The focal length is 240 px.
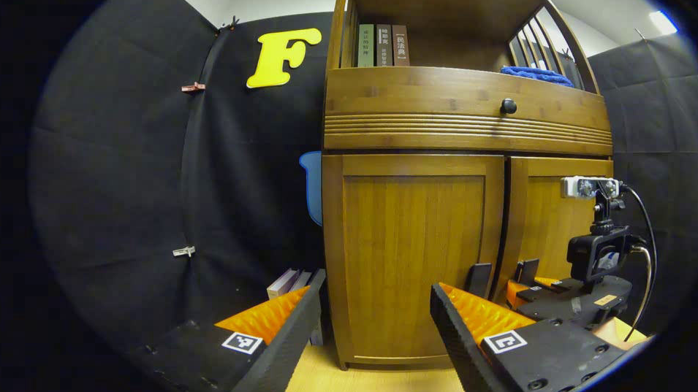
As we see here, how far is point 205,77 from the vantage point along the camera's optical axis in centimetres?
75.2

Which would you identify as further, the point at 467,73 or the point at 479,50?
the point at 479,50

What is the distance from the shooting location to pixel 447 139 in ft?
1.025

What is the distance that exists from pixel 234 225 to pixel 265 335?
85.8cm

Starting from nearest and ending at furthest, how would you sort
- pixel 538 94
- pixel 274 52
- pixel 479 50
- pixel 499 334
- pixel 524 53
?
pixel 499 334
pixel 538 94
pixel 524 53
pixel 479 50
pixel 274 52

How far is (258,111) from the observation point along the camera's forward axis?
0.784m

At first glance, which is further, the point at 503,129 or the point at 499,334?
the point at 503,129

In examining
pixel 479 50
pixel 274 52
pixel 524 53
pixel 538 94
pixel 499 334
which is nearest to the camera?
pixel 499 334

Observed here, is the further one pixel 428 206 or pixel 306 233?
pixel 306 233

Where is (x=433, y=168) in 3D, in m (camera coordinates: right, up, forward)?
(0.123, 0.044, 0.321)

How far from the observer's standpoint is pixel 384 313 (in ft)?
1.229

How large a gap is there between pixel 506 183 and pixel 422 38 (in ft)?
2.302

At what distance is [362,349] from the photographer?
403 mm

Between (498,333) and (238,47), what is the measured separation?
1205mm

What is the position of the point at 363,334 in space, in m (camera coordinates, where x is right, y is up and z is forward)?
(0.020, -0.317, 0.392)

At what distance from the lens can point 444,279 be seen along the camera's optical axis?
0.347 metres

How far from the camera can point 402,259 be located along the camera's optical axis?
1.159 ft

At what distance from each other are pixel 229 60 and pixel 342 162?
90.4 cm

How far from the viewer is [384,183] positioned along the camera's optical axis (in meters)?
0.339

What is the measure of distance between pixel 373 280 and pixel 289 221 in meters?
0.538

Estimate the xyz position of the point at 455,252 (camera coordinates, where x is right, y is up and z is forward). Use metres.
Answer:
(0.168, -0.106, 0.337)

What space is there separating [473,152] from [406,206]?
0.141 m

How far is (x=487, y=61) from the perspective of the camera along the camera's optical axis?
1.978ft
